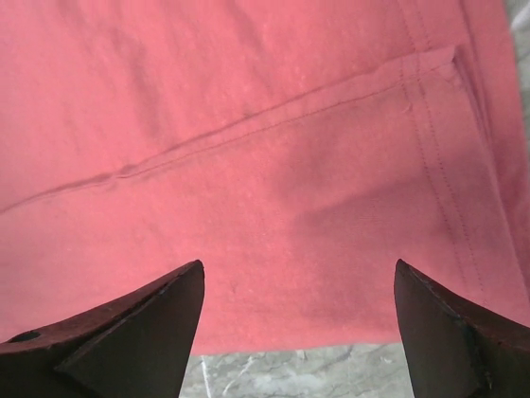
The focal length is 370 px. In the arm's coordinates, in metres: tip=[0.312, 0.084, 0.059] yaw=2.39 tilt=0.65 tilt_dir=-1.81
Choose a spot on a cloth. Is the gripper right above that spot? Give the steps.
Cloth: at (297, 144)
Spot straight below the gripper: (333, 234)
Error right in the picture ≈ -0.018 m
Error up in the picture ≈ 0.044 m
Picture right, in the arm's axes = (cos(yaw), sin(yaw)) = (cos(2.39), sin(2.39)) = (-0.731, 0.683)
Picture up, in the arm's axes = (-sin(yaw), cos(yaw)) = (-0.683, -0.731)
Move = error right × picture right + error up × picture up = -0.018 × (-0.731, 0.683) + 0.044 × (-0.683, -0.731) = (-0.017, -0.044) m
Target = tip + move = (0.312, 0.084) + (-0.017, -0.044) = (0.295, 0.040) m
Distance to move = √((-0.017)² + (-0.044)²) = 0.047 m
Lined up (within 0.02 m)? 0.047 ≥ 0.02, so no
